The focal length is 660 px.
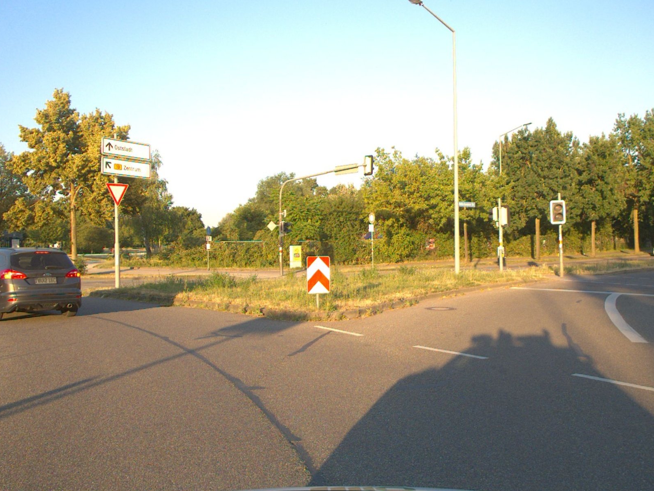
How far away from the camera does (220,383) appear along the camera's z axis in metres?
7.37

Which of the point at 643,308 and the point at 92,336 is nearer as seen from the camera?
the point at 92,336

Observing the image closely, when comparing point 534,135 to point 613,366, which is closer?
point 613,366

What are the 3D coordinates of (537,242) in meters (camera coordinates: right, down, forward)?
(17.63, -0.29, 55.27)

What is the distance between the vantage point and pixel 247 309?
50.5 ft

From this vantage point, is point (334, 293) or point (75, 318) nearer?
point (75, 318)

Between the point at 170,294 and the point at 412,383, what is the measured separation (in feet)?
40.9

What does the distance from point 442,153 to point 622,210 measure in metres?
36.3

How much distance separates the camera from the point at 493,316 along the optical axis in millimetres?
14009

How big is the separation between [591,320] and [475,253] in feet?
148

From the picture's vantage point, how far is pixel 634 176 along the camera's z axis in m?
64.9

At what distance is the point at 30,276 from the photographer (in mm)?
13179

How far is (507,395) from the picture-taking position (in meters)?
6.73

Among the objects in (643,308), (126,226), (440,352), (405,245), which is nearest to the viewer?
(440,352)

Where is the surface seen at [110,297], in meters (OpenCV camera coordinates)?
(-6.68, 1.53, 20.33)

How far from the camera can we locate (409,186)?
49.2 metres

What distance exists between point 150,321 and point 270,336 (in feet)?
12.2

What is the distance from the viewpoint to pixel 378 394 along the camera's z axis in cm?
692

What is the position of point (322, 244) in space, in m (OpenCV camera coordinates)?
(-0.35, -0.03, 48.59)

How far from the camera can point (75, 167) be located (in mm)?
36445

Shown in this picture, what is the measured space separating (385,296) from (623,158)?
196 feet

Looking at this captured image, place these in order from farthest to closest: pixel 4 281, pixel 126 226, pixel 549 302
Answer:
1. pixel 126 226
2. pixel 549 302
3. pixel 4 281

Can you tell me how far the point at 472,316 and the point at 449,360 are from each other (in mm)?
5223
